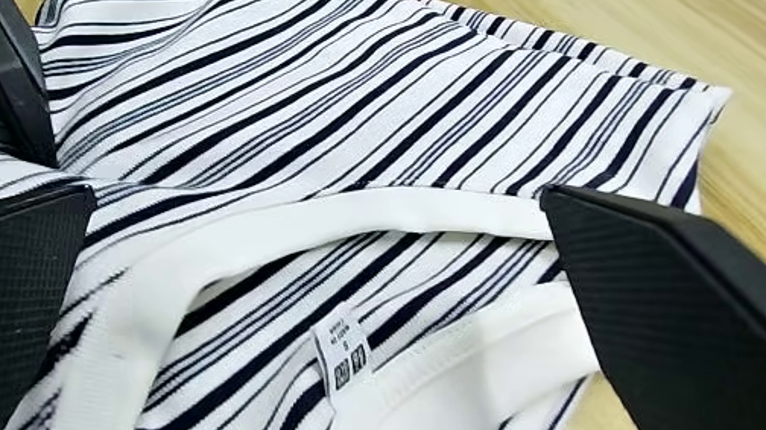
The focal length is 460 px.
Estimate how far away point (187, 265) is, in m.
0.112
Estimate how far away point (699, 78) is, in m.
0.208
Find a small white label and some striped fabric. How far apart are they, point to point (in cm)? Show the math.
Small white label: at (345, 362), depth ≈ 11.0 cm
Striped fabric: at (263, 73), depth ≈ 17.8 cm
Offset in the image plane ≈ 8.8 cm
Depth offset = 17.8 - 11.0 = 6.8 cm
Straight-line distance = sqrt(offset in the image plane^2 + depth offset^2) = sqrt(8.8^2 + 6.8^2) = 11.1 cm
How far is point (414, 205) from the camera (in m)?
0.137
